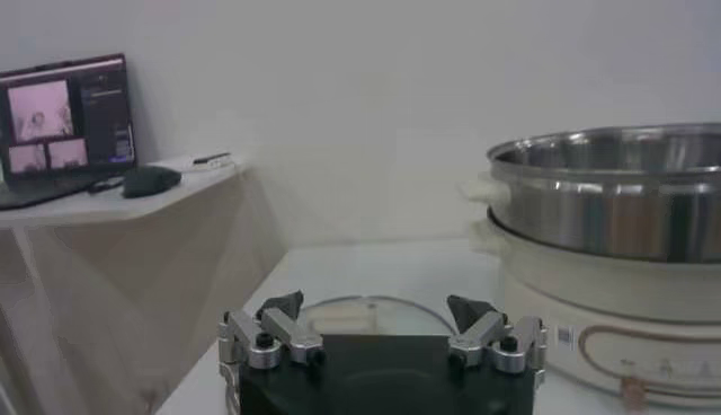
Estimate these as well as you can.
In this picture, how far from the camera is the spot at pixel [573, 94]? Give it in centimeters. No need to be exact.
It's roughly 66 cm from the lens.
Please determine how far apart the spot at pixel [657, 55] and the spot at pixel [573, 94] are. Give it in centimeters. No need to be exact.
Roughly 13 cm.
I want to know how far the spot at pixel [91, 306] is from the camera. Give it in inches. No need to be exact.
About 39 in from the camera.
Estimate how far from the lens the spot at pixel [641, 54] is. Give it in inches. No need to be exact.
Roughly 24 in.
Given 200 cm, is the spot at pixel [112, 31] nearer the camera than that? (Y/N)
Y
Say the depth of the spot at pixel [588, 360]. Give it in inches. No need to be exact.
Estimated at 14 in.
